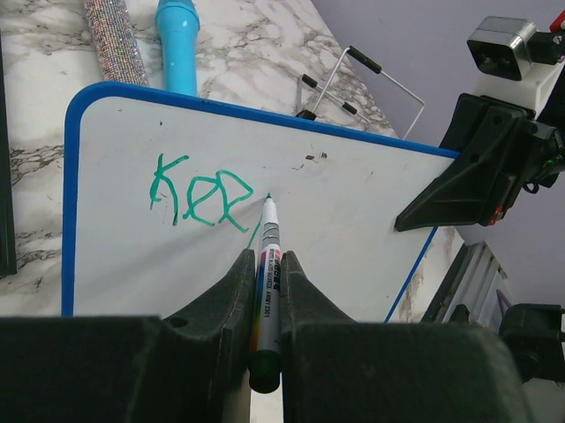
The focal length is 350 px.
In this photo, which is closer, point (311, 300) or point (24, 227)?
point (311, 300)

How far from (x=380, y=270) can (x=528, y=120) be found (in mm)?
168

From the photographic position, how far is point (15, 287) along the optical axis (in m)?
0.233

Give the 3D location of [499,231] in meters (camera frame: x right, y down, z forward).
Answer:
(0.429, 0.031, 0.685)

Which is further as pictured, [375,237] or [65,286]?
[375,237]

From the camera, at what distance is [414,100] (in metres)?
0.676

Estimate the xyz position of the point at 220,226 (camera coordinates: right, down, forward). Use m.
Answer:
(-0.039, 0.006, 0.209)

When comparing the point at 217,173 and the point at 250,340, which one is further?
the point at 217,173

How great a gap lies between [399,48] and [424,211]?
50.4cm

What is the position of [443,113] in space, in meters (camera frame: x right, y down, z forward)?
(0.304, -0.197, 0.658)

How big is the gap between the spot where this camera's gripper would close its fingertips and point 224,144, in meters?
0.074

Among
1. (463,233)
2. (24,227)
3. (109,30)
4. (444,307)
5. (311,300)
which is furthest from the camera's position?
(463,233)

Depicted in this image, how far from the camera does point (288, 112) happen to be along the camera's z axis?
494 millimetres

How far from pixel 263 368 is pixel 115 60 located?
1.060 ft

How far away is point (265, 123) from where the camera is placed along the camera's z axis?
0.193m

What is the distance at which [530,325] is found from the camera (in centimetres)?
41.3

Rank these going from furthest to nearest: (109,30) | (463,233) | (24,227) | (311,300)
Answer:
(463,233) > (109,30) > (24,227) > (311,300)

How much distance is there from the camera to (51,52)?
1.024ft

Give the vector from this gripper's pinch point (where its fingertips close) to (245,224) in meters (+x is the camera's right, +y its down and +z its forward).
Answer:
(-0.018, -0.013, 0.068)

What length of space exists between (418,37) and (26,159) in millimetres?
648

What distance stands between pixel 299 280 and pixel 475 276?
0.655 metres

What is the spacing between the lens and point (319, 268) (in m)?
0.270

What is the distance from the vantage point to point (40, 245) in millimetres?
251

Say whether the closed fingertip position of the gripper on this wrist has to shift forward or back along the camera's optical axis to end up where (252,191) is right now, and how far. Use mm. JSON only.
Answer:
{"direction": "forward", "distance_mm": 60}

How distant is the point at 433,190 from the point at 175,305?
0.217 meters

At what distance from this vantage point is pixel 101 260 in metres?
0.182

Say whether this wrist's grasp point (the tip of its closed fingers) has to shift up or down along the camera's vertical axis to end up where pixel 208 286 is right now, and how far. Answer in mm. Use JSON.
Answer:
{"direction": "down", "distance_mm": 28}
